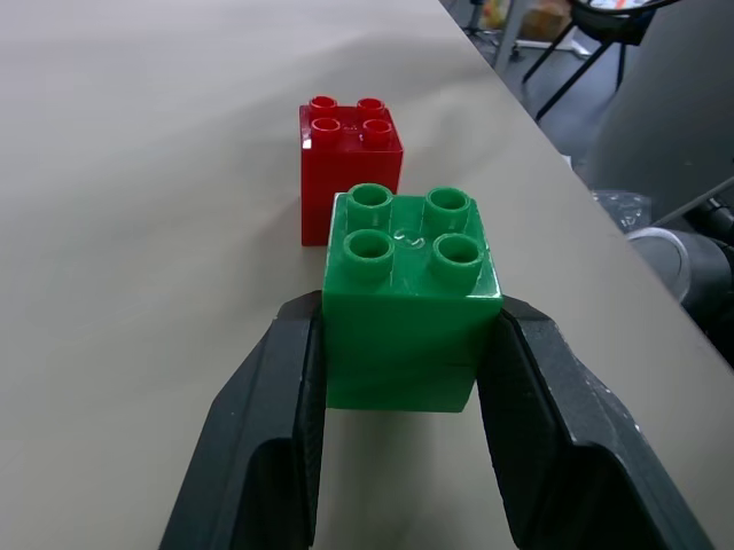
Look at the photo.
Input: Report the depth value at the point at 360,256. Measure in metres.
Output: About 0.090 metres
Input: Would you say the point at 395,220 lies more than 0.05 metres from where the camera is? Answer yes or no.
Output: Yes
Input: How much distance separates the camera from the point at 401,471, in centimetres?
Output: About 10.2 centimetres
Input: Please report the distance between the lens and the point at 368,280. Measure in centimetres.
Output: About 8.3 centimetres
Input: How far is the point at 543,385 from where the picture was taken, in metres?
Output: About 0.066 metres
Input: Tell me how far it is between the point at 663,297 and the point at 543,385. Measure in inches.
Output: About 5.1 inches
